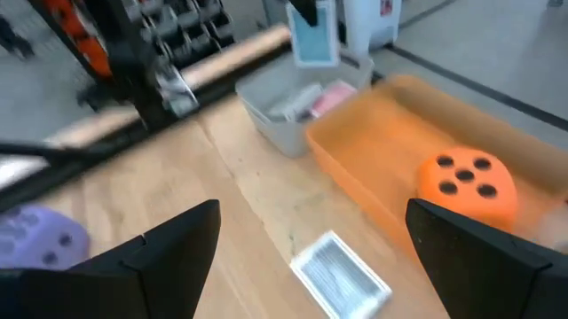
(1) Guess how far pixel (165, 78) is from the lens. Answer in a sentence.
Solution: It's about 651mm away.
(2) If you measured from the camera, would the white card at (342, 268) or pixel (239, 21) be closer? Tell me briefly.
Solution: Looks like the white card at (342, 268).
(3) Give the depth of pixel (43, 217) relative to the camera. Tell me briefly.
Solution: 374mm or so.
